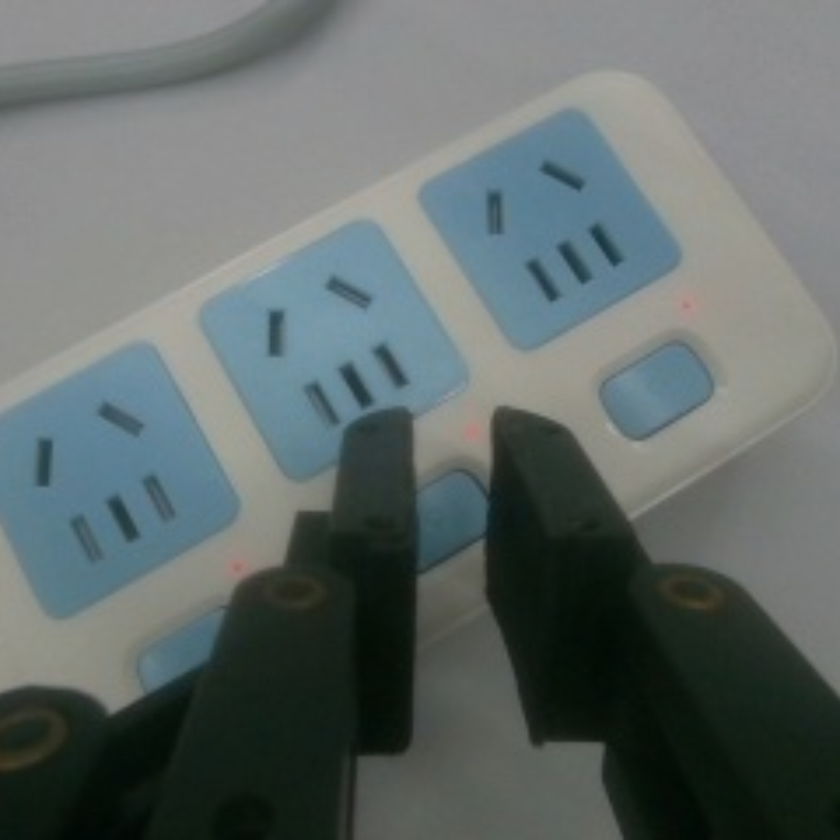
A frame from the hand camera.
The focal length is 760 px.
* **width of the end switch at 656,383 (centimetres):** 1.2
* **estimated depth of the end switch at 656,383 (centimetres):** 12.4
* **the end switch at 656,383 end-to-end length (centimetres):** 1.8
